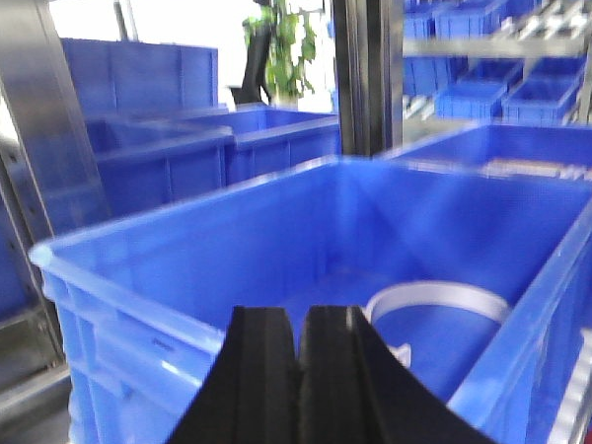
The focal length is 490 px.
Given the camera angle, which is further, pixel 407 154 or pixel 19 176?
pixel 407 154

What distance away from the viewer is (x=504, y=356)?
8.77 inches

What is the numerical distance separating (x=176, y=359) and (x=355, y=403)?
0.189m

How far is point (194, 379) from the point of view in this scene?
244 millimetres

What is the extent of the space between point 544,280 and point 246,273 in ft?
1.060

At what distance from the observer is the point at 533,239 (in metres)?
0.537

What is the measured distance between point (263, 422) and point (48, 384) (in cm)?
53.4

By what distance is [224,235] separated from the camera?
1.659 ft

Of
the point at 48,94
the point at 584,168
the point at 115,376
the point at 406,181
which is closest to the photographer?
the point at 115,376

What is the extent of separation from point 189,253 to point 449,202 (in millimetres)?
310

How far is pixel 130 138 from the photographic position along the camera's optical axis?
36.25 inches

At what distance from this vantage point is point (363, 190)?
2.134ft

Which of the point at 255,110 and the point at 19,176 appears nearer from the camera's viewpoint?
the point at 19,176

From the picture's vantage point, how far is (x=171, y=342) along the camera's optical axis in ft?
0.849

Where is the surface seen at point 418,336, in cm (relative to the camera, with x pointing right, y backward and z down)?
(13.2, -53.5, 12.4)

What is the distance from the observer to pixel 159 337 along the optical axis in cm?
26.6

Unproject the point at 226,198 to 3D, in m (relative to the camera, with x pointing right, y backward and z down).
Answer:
(-0.071, -0.501, -0.024)

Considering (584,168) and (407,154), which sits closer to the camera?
(407,154)

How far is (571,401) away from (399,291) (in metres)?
0.205

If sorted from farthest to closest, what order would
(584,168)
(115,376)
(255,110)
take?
(255,110) > (584,168) > (115,376)

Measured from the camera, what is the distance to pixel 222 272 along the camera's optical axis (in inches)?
20.21

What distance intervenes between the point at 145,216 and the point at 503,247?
39.0 centimetres

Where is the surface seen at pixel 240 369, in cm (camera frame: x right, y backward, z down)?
(-1.0, -9.2, 2.7)
